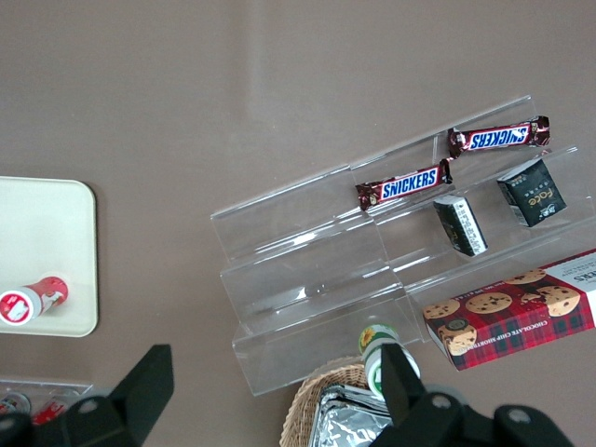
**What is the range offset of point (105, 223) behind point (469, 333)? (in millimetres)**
192 millimeters

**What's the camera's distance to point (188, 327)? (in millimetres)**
602 millimeters

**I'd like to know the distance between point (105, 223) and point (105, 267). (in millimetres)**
72 millimeters

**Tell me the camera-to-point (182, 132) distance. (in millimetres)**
564 millimeters

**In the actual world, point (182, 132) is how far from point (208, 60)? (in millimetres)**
113 millimeters

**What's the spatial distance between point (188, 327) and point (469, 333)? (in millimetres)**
423 millimeters

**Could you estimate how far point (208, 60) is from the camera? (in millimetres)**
551 millimeters

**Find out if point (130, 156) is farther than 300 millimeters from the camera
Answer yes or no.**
yes

